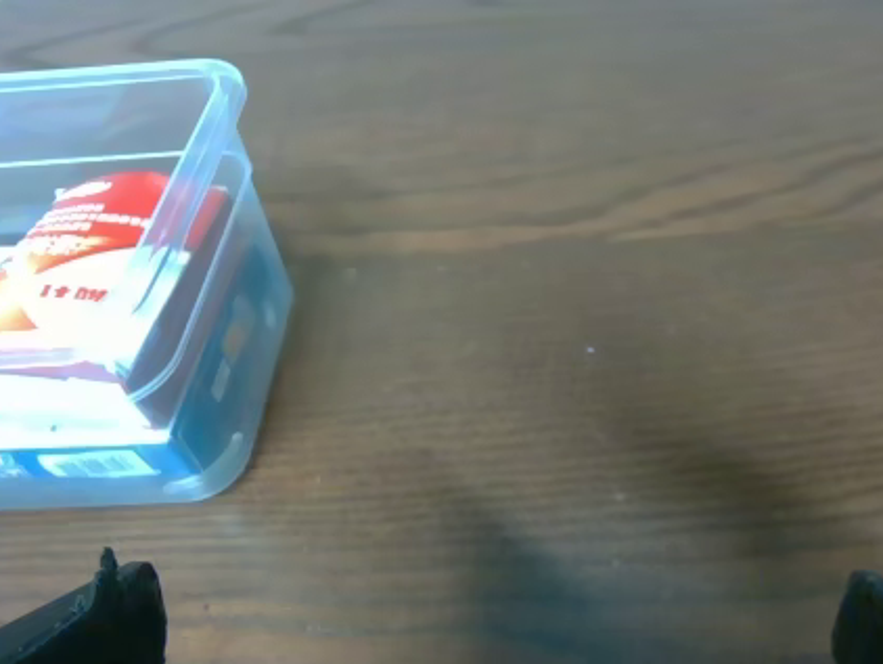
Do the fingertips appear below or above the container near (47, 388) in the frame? below
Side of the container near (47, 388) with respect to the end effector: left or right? left
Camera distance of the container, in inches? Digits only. 8.1
